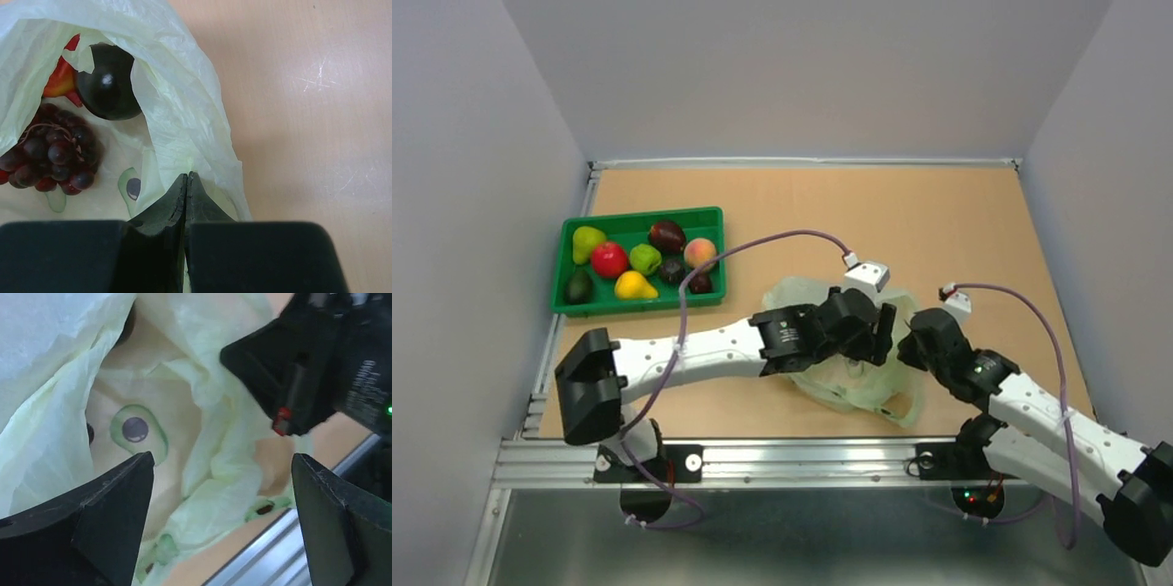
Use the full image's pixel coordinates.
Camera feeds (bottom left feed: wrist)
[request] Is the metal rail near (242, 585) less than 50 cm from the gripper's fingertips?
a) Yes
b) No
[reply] a
